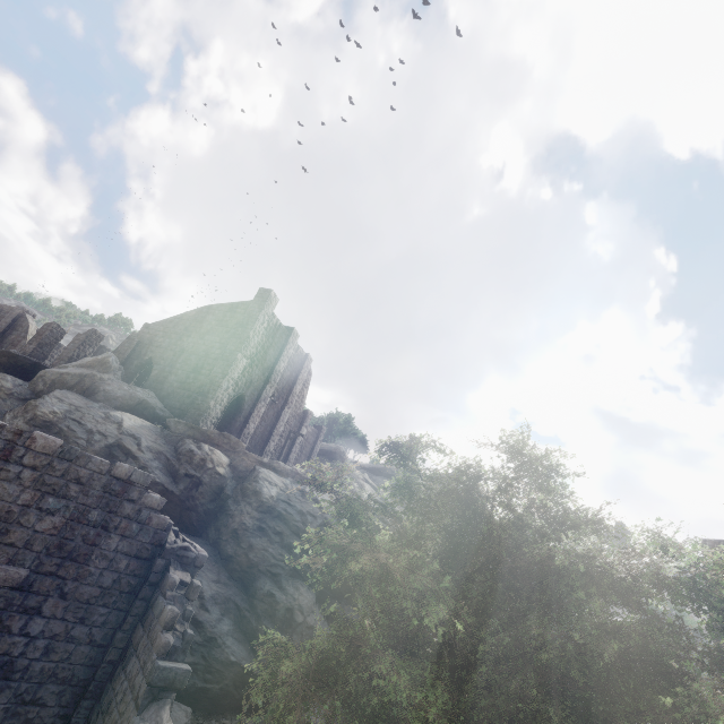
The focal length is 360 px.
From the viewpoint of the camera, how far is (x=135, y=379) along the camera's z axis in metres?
28.5

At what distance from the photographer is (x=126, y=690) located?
8.16 m

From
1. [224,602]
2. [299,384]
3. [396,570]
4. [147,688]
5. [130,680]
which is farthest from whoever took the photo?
[299,384]

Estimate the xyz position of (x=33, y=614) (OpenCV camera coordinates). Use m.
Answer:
(-8.00, 6.15, 8.81)

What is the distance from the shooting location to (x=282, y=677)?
6484 millimetres

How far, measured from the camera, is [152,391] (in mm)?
24297

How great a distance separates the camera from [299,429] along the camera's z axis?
126ft

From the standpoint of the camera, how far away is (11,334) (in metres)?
33.2

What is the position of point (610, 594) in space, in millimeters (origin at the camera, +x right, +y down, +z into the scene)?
(4322, 4046, 6301)

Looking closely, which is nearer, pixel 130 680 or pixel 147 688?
pixel 147 688

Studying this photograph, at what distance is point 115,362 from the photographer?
22625 mm

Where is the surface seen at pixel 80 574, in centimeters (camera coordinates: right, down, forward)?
(-738, 557, 951)

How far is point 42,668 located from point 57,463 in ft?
15.8

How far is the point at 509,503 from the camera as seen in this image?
900 centimetres

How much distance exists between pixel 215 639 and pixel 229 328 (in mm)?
20276

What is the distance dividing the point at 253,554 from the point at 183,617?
7824 millimetres

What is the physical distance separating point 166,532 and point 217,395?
15.1 metres

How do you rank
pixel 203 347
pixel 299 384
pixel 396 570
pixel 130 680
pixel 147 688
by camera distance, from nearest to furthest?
pixel 396 570
pixel 147 688
pixel 130 680
pixel 203 347
pixel 299 384

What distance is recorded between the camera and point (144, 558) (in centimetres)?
1045

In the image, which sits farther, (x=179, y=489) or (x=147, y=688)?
(x=179, y=489)

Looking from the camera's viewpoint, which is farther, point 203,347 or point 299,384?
point 299,384

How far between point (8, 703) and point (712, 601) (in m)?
14.2

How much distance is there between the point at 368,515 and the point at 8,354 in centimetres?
2325
